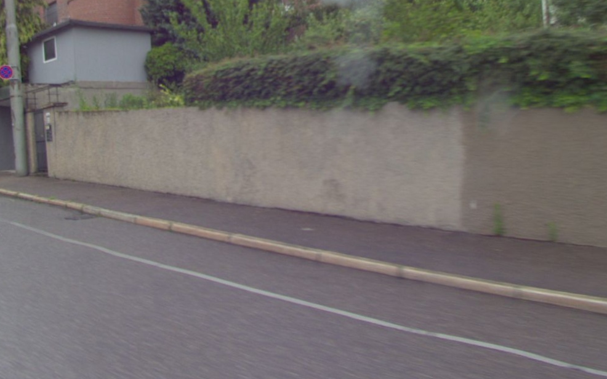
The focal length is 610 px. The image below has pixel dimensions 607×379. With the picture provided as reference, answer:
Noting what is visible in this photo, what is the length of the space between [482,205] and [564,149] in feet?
4.11

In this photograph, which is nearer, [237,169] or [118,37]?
[237,169]

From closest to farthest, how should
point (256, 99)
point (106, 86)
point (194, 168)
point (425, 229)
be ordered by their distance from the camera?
point (425, 229) < point (256, 99) < point (194, 168) < point (106, 86)

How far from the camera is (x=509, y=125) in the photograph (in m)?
8.61

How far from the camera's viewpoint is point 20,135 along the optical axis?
17.3m

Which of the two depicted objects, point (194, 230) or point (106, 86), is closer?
point (194, 230)

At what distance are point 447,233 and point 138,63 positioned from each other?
1494cm

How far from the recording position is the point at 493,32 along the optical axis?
912 cm

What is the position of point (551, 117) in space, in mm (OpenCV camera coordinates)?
(3185, -933, 8378)

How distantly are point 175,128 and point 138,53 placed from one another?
30.9 feet

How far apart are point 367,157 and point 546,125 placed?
2551mm

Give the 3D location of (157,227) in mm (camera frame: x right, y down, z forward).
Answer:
(-2406, 606, 9943)

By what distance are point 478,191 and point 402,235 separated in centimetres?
120

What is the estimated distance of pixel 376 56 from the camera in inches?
371

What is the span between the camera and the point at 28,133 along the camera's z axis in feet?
57.0

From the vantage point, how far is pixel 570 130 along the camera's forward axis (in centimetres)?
828

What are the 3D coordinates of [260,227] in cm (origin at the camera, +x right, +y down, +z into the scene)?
(-69, 57, 955)

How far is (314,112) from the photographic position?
1012 cm

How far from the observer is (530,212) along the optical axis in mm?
8552

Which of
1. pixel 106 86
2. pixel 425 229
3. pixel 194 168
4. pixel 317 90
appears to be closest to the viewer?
pixel 425 229

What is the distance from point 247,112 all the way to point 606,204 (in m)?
5.80

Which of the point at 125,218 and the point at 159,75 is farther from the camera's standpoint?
the point at 159,75

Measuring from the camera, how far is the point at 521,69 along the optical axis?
27.7 feet
